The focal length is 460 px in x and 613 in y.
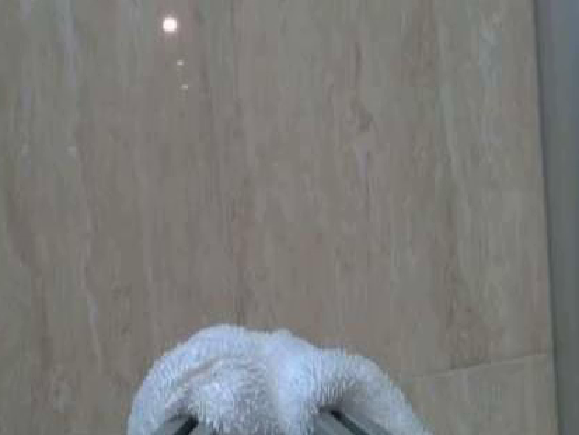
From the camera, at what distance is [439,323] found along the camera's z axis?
1.150ft

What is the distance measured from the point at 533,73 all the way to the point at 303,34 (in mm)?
172

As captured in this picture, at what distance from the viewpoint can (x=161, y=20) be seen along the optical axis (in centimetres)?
32.0

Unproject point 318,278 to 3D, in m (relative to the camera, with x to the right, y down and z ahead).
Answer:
(0.020, 0.033, 0.337)

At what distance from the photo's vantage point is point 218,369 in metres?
0.148

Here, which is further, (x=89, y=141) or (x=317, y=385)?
(x=89, y=141)

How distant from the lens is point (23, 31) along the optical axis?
1.002ft

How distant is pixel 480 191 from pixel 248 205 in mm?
171

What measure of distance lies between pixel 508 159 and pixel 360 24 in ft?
0.434

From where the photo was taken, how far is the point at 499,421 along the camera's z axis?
357 mm

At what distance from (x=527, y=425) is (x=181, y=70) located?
0.325m

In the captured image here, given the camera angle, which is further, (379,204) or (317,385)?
(379,204)

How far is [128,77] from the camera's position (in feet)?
1.038

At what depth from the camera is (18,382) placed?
0.995 ft

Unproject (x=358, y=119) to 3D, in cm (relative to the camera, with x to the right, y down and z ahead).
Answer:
(4.8, -5.3, 34.2)

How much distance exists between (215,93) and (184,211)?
67 millimetres

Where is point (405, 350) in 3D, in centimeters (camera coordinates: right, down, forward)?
(8.5, 7.4, 34.7)

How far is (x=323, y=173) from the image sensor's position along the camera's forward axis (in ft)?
1.107

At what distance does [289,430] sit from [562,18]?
315mm

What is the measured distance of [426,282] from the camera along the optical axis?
1.145 ft

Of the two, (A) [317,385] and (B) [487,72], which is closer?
(A) [317,385]
